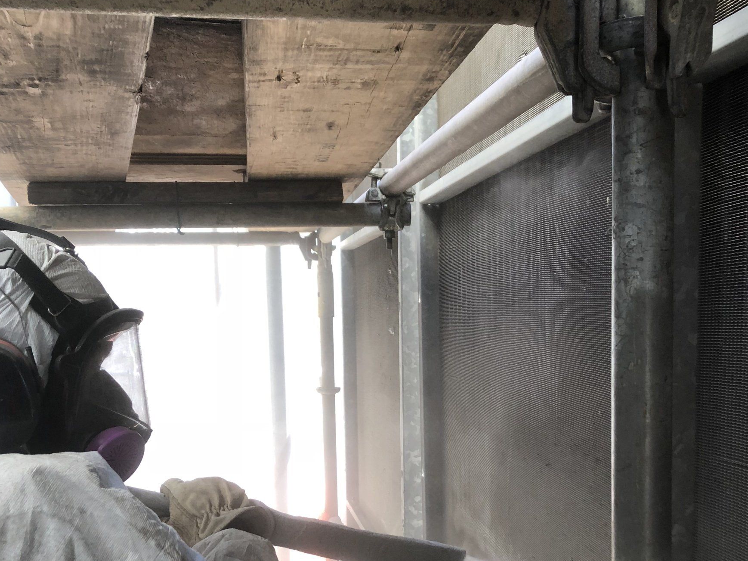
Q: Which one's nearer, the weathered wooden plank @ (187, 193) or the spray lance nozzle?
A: The spray lance nozzle is closer.
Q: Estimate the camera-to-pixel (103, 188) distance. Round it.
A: Roughly 1.9 metres from the viewpoint.
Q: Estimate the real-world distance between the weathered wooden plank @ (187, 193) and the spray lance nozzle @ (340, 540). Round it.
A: Looks like 0.8 metres.
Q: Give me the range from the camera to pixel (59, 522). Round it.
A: Close to 1.2 metres.
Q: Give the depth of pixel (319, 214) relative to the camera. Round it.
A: Around 2.0 metres.
